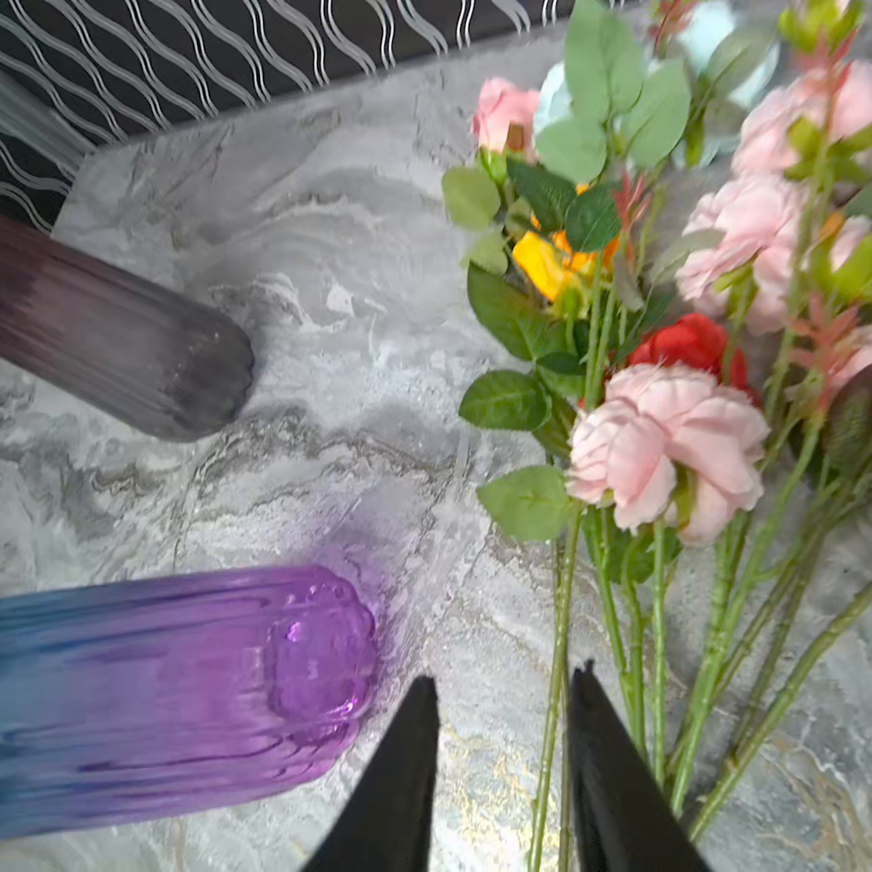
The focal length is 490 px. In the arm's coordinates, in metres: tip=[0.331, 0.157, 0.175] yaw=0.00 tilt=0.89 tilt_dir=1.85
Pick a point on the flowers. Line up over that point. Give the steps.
Flowers: pixel (668, 445)
Where the gripper would land: (617, 667)
Gap right in the picture ≈ 0.036 m
Gap up in the picture ≈ 0.076 m
Picture right, in the arm's axes = (cos(yaw), sin(yaw)) = (cos(0.00), sin(0.00)) = (1.000, 0.000)
Picture up, in the arm's axes = (-sin(yaw), cos(yaw)) = (0.000, 1.000)
Move = gap right × picture right + gap up × picture up = 0.036 × (1.000, 0.000) + 0.076 × (0.000, 1.000) = (0.036, 0.076) m
Target = tip + move = (0.331, 0.157) + (0.036, 0.076) = (0.367, 0.233) m
Length of the move = √(0.036² + 0.076²) = 0.084 m
Already lined up (within 0.02 m)? 0.084 ≥ 0.02, so no
